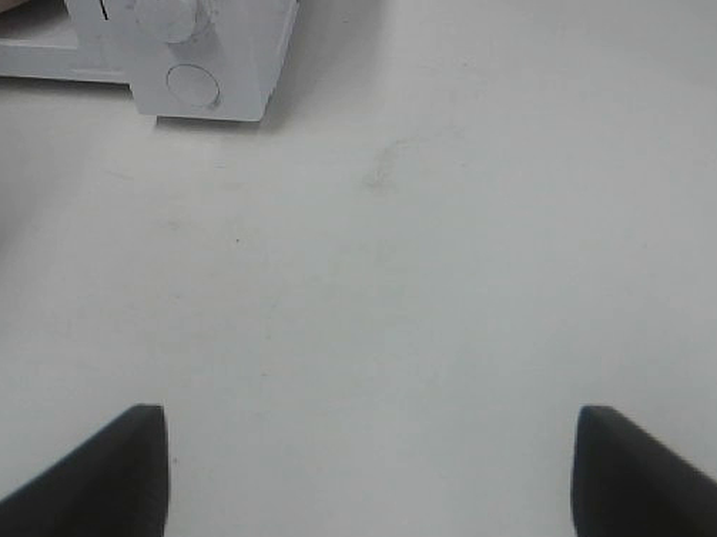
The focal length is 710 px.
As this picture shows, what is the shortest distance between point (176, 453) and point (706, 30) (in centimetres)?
55.5

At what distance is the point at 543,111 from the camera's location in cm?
55.0

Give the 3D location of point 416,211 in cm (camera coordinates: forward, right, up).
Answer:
(48.1, 4.0, 3.9)

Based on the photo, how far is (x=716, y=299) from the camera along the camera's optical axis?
427 millimetres

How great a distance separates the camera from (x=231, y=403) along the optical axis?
0.386 metres

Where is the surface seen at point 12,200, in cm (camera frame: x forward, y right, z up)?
(49.3, -23.5, 4.7)

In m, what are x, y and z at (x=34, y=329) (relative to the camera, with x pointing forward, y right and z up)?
(0.420, -0.188, -0.036)

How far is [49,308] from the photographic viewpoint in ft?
1.414

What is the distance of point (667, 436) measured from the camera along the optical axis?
369 mm

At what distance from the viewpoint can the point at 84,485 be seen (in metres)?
0.089

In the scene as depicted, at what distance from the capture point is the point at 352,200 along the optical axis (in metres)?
0.490

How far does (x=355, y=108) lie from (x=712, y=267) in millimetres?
279

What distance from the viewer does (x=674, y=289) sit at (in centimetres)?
43.3

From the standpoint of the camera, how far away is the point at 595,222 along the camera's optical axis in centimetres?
47.1

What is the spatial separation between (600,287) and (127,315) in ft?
0.939

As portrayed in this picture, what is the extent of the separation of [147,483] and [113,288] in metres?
0.358

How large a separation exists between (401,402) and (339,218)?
145 mm

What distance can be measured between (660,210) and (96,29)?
39.4 cm

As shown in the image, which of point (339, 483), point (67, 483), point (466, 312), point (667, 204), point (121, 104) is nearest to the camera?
point (67, 483)

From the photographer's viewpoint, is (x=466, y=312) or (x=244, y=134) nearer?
(x=466, y=312)

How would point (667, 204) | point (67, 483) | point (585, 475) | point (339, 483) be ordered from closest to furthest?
point (67, 483) < point (585, 475) < point (339, 483) < point (667, 204)

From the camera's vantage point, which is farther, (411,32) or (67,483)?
(411,32)

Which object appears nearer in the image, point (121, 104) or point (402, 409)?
point (402, 409)
